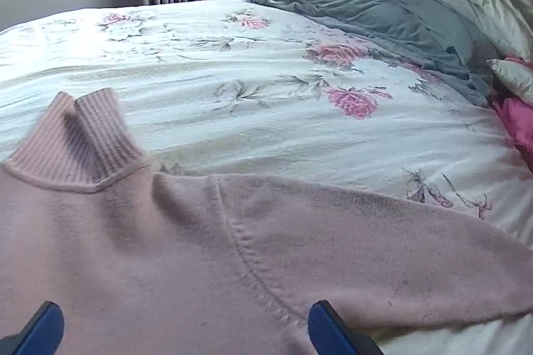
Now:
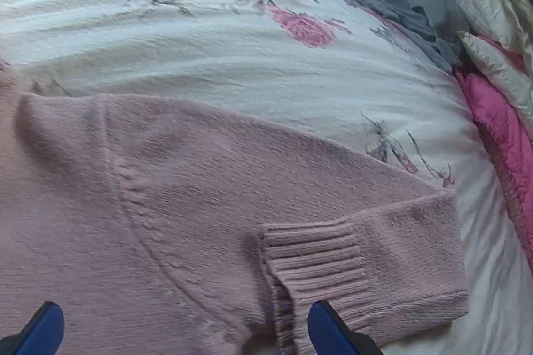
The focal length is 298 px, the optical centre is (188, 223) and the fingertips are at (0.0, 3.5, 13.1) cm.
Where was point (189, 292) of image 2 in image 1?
[283, 301]
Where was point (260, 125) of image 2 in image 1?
[326, 188]
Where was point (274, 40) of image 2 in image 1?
[330, 119]
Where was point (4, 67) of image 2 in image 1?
[142, 153]
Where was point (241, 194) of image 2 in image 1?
[315, 238]
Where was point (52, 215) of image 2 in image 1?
[186, 255]
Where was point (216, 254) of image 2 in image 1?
[301, 278]
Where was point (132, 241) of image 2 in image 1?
[244, 271]
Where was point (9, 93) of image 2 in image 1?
[147, 172]
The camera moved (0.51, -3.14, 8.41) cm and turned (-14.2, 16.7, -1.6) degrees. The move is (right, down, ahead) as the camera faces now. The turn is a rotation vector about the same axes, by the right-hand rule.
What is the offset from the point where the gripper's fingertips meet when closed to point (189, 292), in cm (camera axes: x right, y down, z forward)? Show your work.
In image 1: (283, 301)
Lens distortion: too large to triangulate
Estimated depth ~ 15.6 cm
Right of the camera = (x - centre x) * depth / focal length = (189 - 188) * 15.6 / 298 = 0.1 cm
Down from the camera = (y - centre y) * depth / focal length = (292 - 223) * 15.6 / 298 = 3.6 cm
Offset = (right, down, depth) - fingertips = (0.1, 3.6, 15.6) - (0.0, 3.5, 13.1) = (0.1, 0.1, 2.5) cm
Is that point where the fingertips would close? no
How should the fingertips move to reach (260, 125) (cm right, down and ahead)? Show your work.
In image 1: (326, 188)
Lens distortion: too large to triangulate
Estimated depth ~ 20.1 cm
Right of the camera ~ 5.2 cm
Down from the camera ~ -7.1 cm
Offset = (right, down, depth) - fingertips = (5.2, -7.1, 20.1) - (0.0, 3.5, 13.1) = (5.2, -10.6, 7.0) cm
Is that point where the fingertips would close? no
